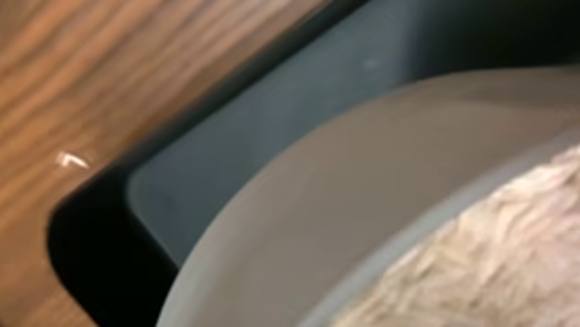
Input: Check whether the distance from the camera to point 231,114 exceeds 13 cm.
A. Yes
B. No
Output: A. Yes
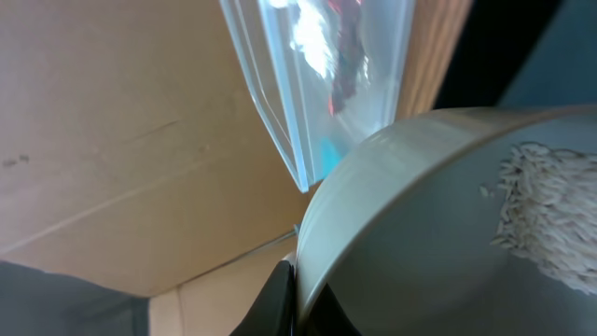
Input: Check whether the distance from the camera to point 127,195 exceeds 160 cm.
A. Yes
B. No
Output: B. No
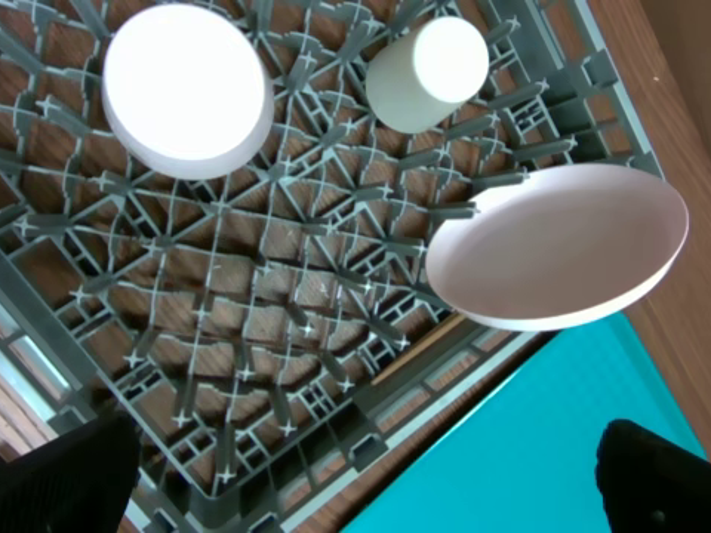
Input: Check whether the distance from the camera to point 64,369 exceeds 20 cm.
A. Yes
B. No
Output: A. Yes
